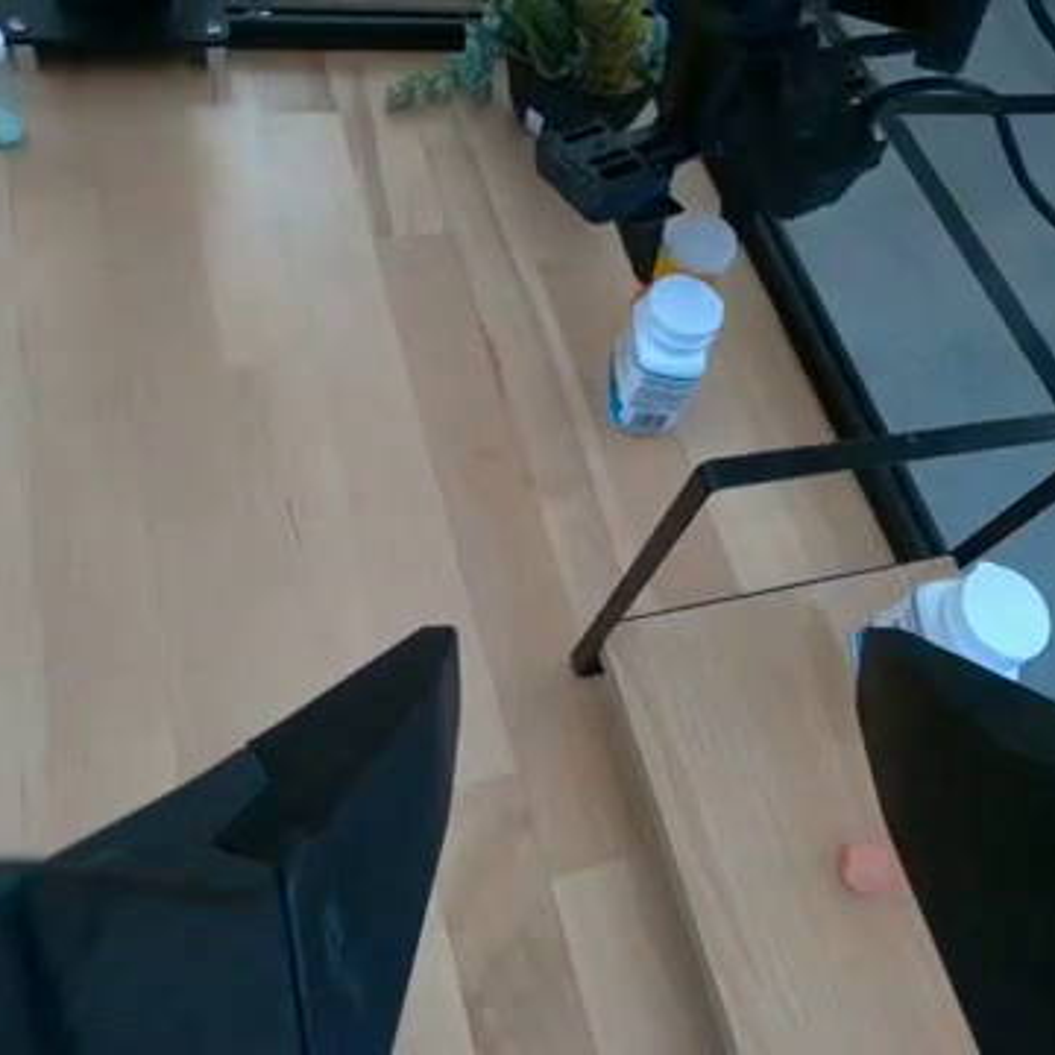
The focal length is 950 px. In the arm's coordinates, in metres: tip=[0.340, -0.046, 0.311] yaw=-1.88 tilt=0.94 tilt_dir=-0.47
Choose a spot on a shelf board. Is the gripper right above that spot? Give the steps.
Shelf board: at (751, 792)
Where the gripper would land: (411, 987)
Error right in the image ≈ 0.133 m
Error up in the image ≈ 0.073 m
Image right, in the arm's axes = (cos(yaw), sin(yaw)) = (cos(-1.88), sin(-1.88)) = (-0.304, -0.953)
Image up, in the arm's axes = (-sin(yaw), cos(yaw)) = (0.953, -0.304)
Move = error right * image right + error up * image up = 0.133 * (-0.304, -0.953) + 0.073 * (0.953, -0.304) = (0.029, -0.149) m
Target = tip + move = (0.340, -0.046) + (0.029, -0.149) = (0.369, -0.195) m
Distance to move = sqrt(0.029^2 + (-0.149)^2) = 0.152 m
Lined up (within 0.02 m)? 0.152 >= 0.02, so no
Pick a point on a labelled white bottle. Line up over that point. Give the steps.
Labelled white bottle: at (666, 350)
Where the gripper would land: (411, 987)
Error right in the image ≈ 0.097 m
Error up in the image ≈ 0.283 m
Image right, in the arm's axes = (cos(yaw), sin(yaw)) = (cos(-1.88), sin(-1.88)) = (-0.304, -0.953)
Image up, in the arm's axes = (-sin(yaw), cos(yaw)) = (0.953, -0.304)
Move = error right * image right + error up * image up = 0.097 * (-0.304, -0.953) + 0.283 * (0.953, -0.304) = (0.240, -0.178) m
Target = tip + move = (0.340, -0.046) + (0.240, -0.178) = (0.580, -0.224) m
Distance to move = sqrt(0.240^2 + (-0.178)^2) = 0.299 m
Lined up already (within 0.02 m)? 0.299 >= 0.02, so no
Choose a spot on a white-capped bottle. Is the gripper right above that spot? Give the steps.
White-capped bottle: at (977, 622)
Where the gripper would land: (411, 987)
Error right in the image ≈ 0.197 m
Error up in the image ≈ 0.119 m
Image right, in the arm's axes = (cos(yaw), sin(yaw)) = (cos(-1.88), sin(-1.88)) = (-0.304, -0.953)
Image up, in the arm's axes = (-sin(yaw), cos(yaw)) = (0.953, -0.304)
Move = error right * image right + error up * image up = 0.197 * (-0.304, -0.953) + 0.119 * (0.953, -0.304) = (0.054, -0.224) m
Target = tip + move = (0.340, -0.046) + (0.054, -0.224) = (0.394, -0.270) m
Distance to move = sqrt(0.054^2 + (-0.224)^2) = 0.230 m
Lined up (within 0.02 m)? 0.230 >= 0.02, so no
